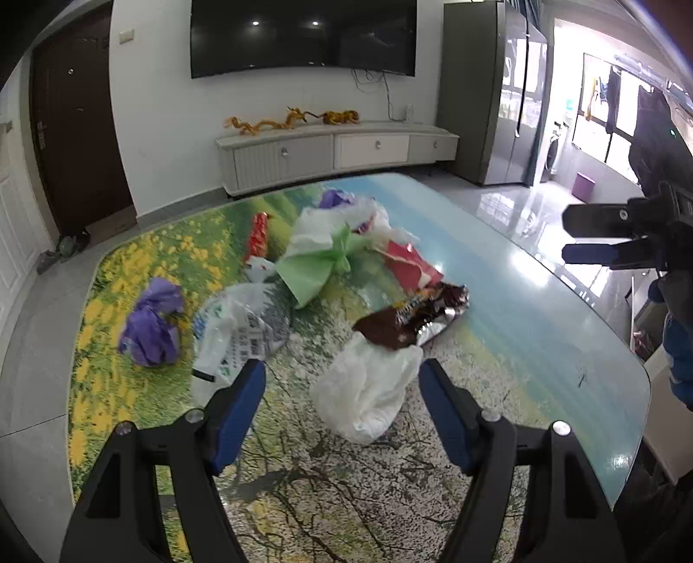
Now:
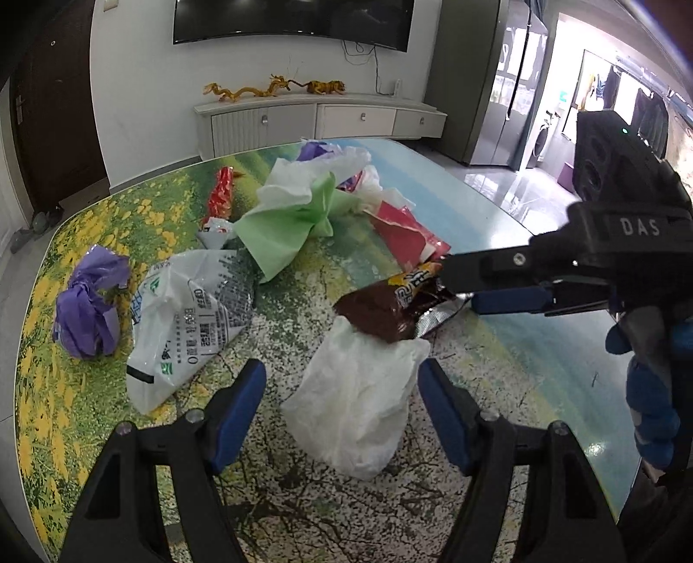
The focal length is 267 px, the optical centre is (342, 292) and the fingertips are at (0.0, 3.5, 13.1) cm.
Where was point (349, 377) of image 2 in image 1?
[359, 374]
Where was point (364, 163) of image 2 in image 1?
[373, 210]
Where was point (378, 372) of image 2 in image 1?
[382, 371]
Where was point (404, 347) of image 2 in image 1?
[402, 353]
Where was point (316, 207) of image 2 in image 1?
[336, 249]
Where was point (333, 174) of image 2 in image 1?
[348, 224]
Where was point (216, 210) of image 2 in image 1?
[255, 250]
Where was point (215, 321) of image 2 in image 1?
[262, 337]
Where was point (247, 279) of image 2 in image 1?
[285, 306]
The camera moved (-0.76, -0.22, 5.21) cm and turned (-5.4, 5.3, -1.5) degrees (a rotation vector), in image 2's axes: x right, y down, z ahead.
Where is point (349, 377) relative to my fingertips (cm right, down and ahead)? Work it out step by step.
In image 1: (359, 374)
Lens distortion: small
With the camera's turn undone = (359, 374) rotated by (5.4, -5.3, 1.5) degrees = (332, 347)
Disparity in y = 347 − 377 = -30 px
Pixels from centre = 347 − 292 = 55 px
Depth = (focal length × move down − pixels from centre × move ahead) ÷ disparity = (267 × (-0.22) − 55 × 5.21) ÷ (-30) = (-58.74 − 286.55) ÷ (-30) = -345.29 ÷ (-30) = 11.5 cm
Right of the camera = (x − centre x) × depth ÷ focal length = (349 − 342) × 11.5 ÷ 267 = 0.3 cm
Down from the camera = (y − centre y) × depth ÷ focal length = (377 − 292) × 11.5 ÷ 267 = 3.7 cm
From the fingertips = (right, down, depth) − fingertips = (0.3, 3.7, 11.5) − (0.0, 3.5, 13.1) = (0.3, 0.2, -1.6) cm
Between the fingers? yes
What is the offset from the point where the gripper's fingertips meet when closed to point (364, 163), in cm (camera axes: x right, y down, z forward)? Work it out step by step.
In image 1: (373, 210)
Lens distortion: too large to triangulate
Depth by eye ≈ 17.6 cm
Right of the camera ≈ 1.6 cm
Down from the camera ≈ -9.3 cm
From the fingertips = (right, down, depth) − fingertips = (1.6, -9.3, 17.6) − (0.0, 3.5, 13.1) = (1.6, -12.8, 4.5) cm
Between the fingers? no
